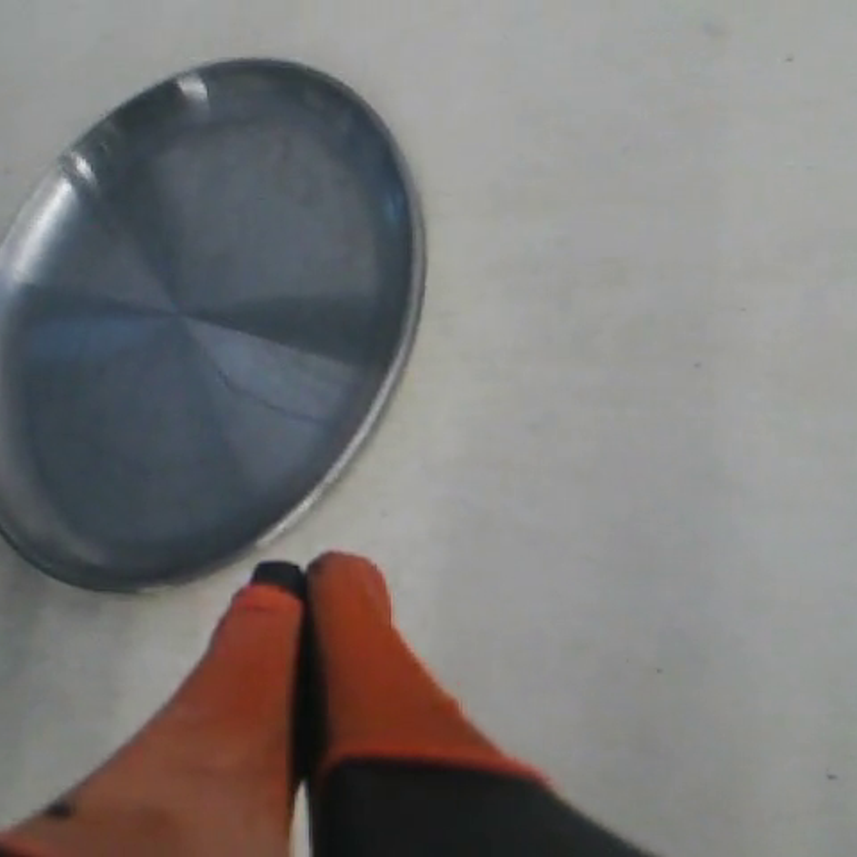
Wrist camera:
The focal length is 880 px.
### Fingertips to the bare plate at pixel (188, 324): how far? Reply in plain English.
0.321 meters away.

